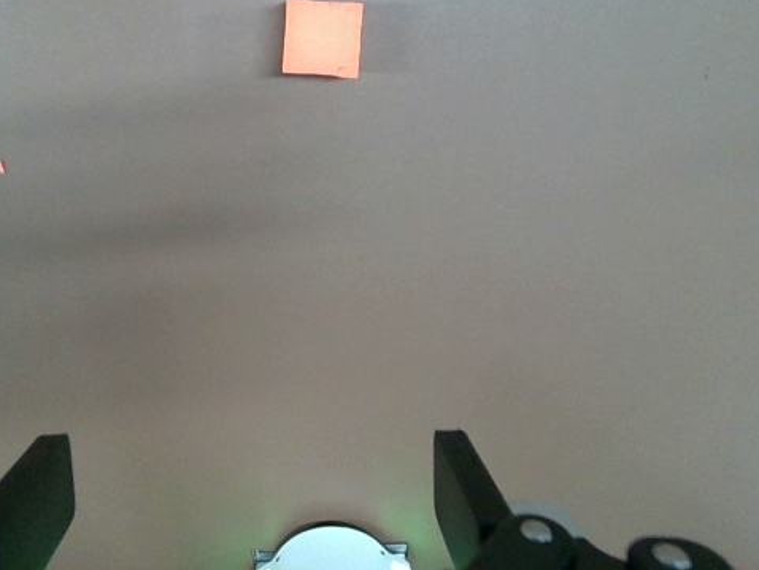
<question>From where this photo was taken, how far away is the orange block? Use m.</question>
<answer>Approximately 0.54 m.</answer>
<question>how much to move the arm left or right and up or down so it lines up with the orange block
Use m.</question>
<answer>Move the gripper 0.04 m right and 0.18 m up.</answer>
